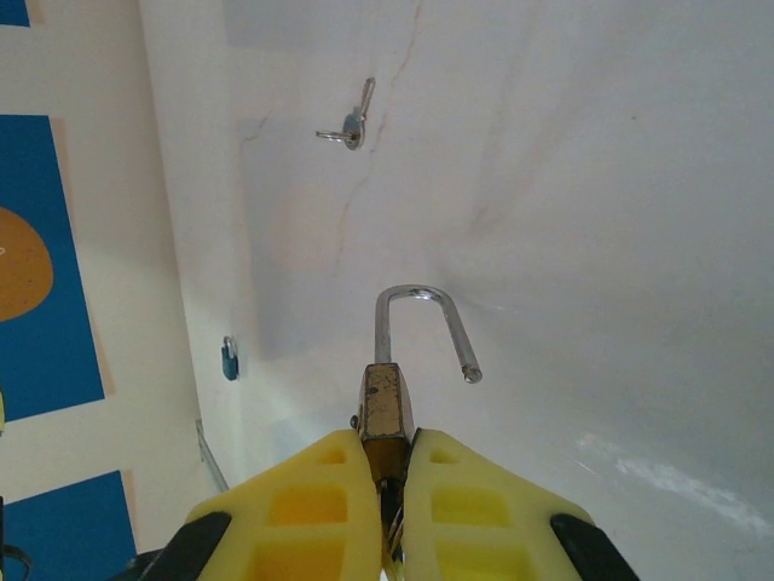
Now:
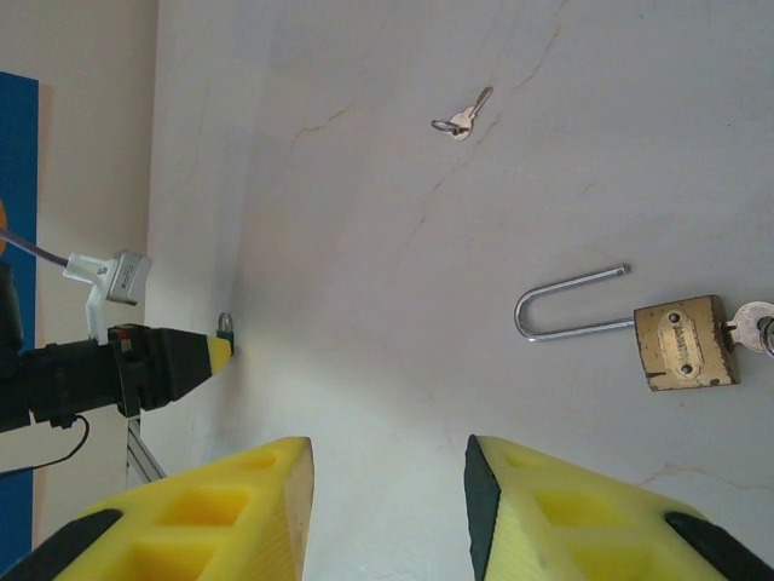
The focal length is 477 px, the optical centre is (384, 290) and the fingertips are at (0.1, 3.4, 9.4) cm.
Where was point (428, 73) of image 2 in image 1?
[320, 64]
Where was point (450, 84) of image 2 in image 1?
[338, 77]
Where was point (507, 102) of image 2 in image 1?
[389, 98]
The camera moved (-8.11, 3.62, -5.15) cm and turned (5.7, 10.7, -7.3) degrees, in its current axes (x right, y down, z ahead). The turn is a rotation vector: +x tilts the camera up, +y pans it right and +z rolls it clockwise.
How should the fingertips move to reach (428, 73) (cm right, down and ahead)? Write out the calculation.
Match in image 1: (320, 64)
Lens distortion: small
Corrected for the turn = (320, 64) rotated by (-5.7, -10.7, 7.3) degrees = (258, 101)
Disparity in x = 258 − 428 = -170 px
Pixels from centre = 258 − 384 = -126 px
Depth = (focal length × move right − pixels from centre × move ahead) ÷ disparity = (477 × (-8.11) − (-126) × (-5.15)) ÷ (-170) = (-3868.47 − 648.9) ÷ (-170) = -4517.37 ÷ (-170) = 26.6 cm
Right of the camera = (x − centre x) × depth ÷ focal length = (428 − 384) × 26.6 ÷ 477 = 2.5 cm
Down from the camera = (y − centre y) × depth ÷ focal length = (73 − 290) × 26.6 ÷ 477 = -12.1 cm
Offset = (right, down, depth) − fingertips = (2.5, -12.1, 26.6) − (0.1, 3.4, 9.4) = (2.4, -15.5, 17.2) cm
If I closed now, would that point be between the fingertips? no
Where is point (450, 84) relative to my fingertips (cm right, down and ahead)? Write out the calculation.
Match in image 1: (338, 77)
Lens distortion: small
Corrected for the turn = (338, 77) rotated by (-5.7, -10.7, 7.3) degrees = (274, 117)
Disparity in x = 274 − 450 = -176 px
Pixels from centre = 274 − 384 = -110 px
Depth = (focal length × move right − pixels from centre × move ahead) ÷ disparity = (477 × (-8.11) − (-110) × (-5.15)) ÷ (-176) = (-3868.47 − 566.5) ÷ (-176) = -4434.97 ÷ (-176) = 25.2 cm
Right of the camera = (x − centre x) × depth ÷ focal length = (450 − 384) × 25.2 ÷ 477 = 3.5 cm
Down from the camera = (y − centre y) × depth ÷ focal length = (84 − 290) × 25.2 ÷ 477 = -10.9 cm
Offset = (right, down, depth) − fingertips = (3.5, -10.9, 25.2) − (0.1, 3.4, 9.4) = (3.4, -14.3, 15.8) cm
If I closed now, would that point be between the fingertips? no
